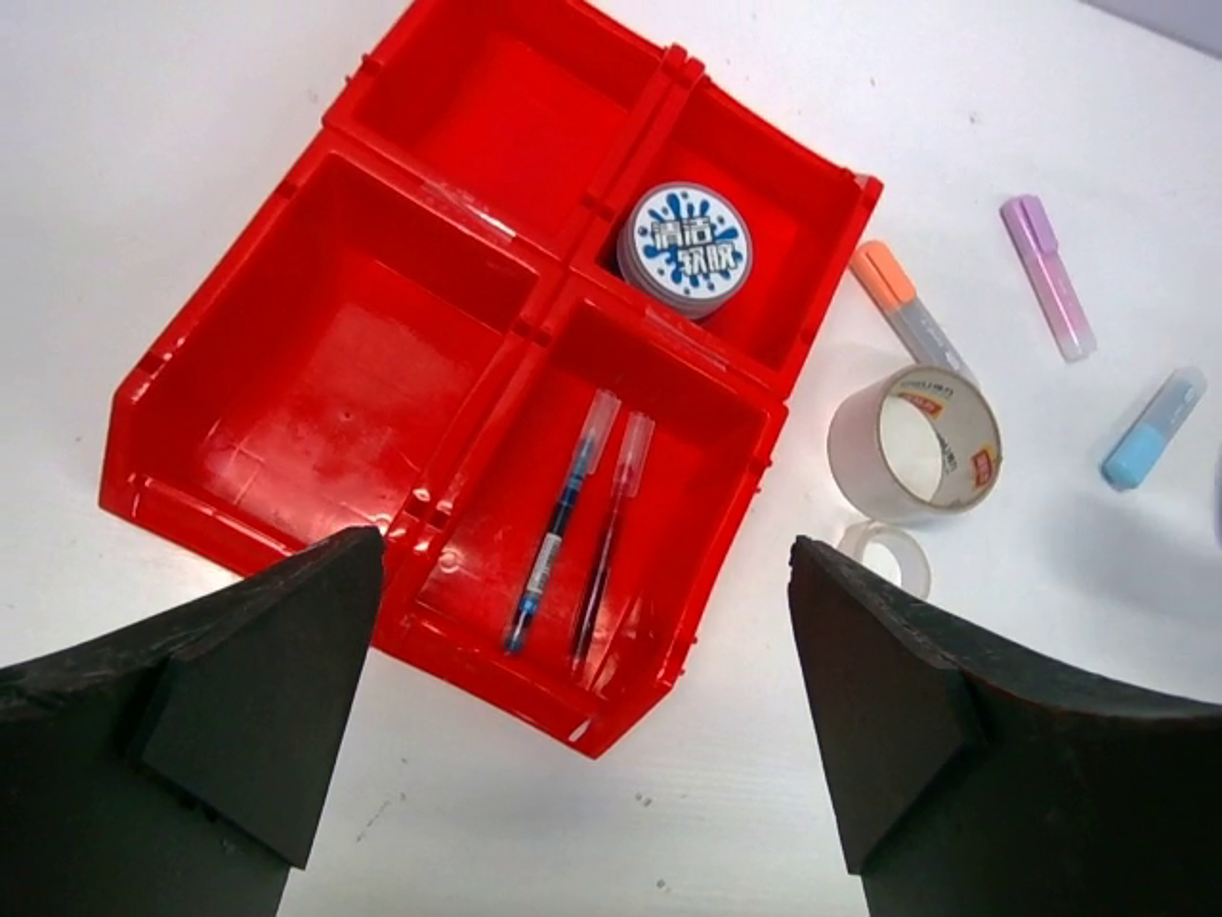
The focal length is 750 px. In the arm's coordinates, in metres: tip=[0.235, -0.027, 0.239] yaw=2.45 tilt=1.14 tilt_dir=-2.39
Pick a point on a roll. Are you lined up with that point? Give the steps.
Roll: at (686, 245)
Where the gripper would land, going straight down: (466, 608)
Gap right in the picture: about 0.085 m
Gap up in the picture: about 0.168 m
Picture right, in the arm's axes = (cos(yaw), sin(yaw)) = (cos(2.45), sin(2.45)) = (-0.770, 0.638)
Picture up, in the arm's axes = (-sin(yaw), cos(yaw)) = (-0.638, -0.770)
Move = gap right * picture right + gap up * picture up = 0.085 * (-0.770, 0.638) + 0.168 * (-0.638, -0.770) = (-0.173, -0.075) m
Target = tip + move = (0.235, -0.027) + (-0.173, -0.075) = (0.062, -0.102) m
Length of the move = sqrt((-0.173)^2 + (-0.075)^2) = 0.189 m
Lined up (within 0.02 m)? 0.189 >= 0.02, so no
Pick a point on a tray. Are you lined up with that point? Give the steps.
Tray: at (306, 383)
Where the gripper would land, going straight down: (466, 608)
Gap right in the picture: about -0.083 m
Gap up in the picture: about 0.105 m
Picture right, in the arm's axes = (cos(yaw), sin(yaw)) = (cos(2.45), sin(2.45)) = (-0.770, 0.638)
Picture up, in the arm's axes = (-sin(yaw), cos(yaw)) = (-0.638, -0.770)
Move = gap right * picture right + gap up * picture up = -0.083 * (-0.770, 0.638) + 0.105 * (-0.638, -0.770) = (-0.003, -0.134) m
Target = tip + move = (0.235, -0.027) + (-0.003, -0.134) = (0.232, -0.161) m
Length of the move = sqrt((-0.003)^2 + (-0.134)^2) = 0.134 m
Lined up (within 0.02 m)? 0.134 >= 0.02, so no
